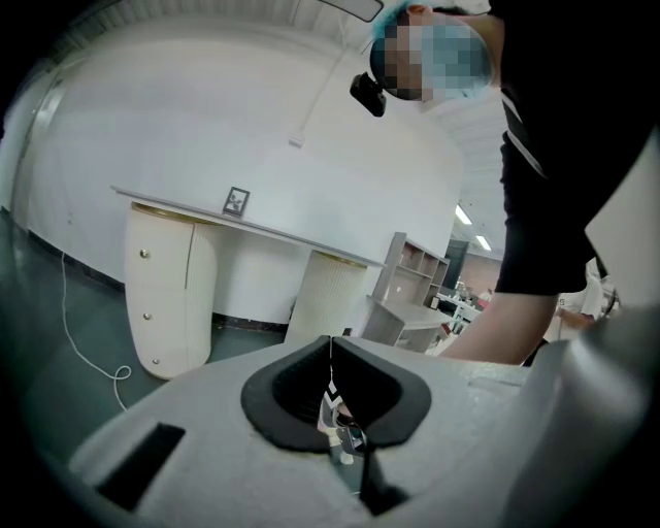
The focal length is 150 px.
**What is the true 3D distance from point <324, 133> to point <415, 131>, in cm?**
97.9 centimeters

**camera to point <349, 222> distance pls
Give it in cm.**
108.4 centimeters

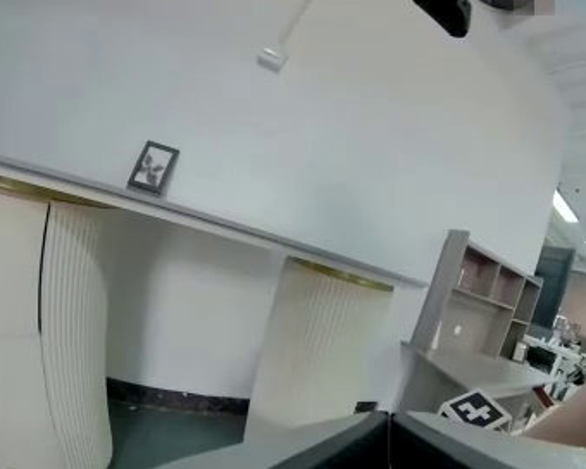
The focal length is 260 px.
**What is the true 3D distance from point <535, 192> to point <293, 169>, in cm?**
154.8 centimeters

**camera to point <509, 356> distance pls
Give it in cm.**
114.8 centimeters

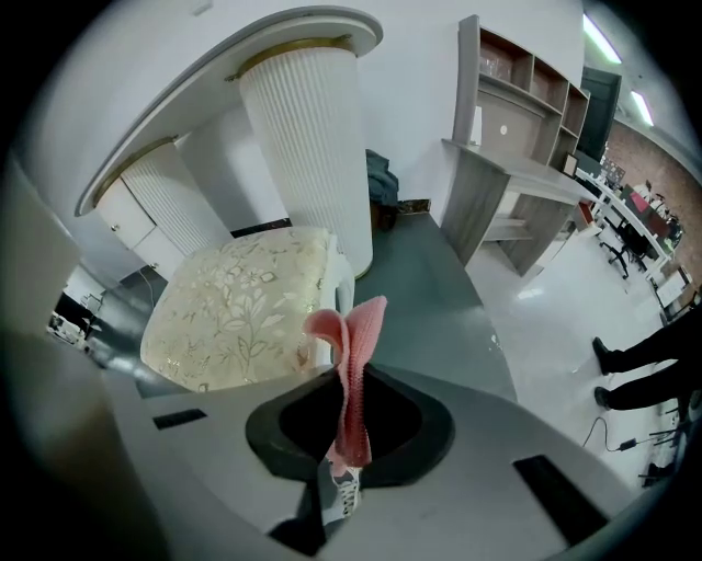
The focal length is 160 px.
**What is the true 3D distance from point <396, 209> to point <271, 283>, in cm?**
89.7 centimeters

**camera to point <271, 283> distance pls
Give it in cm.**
17.4 centimeters

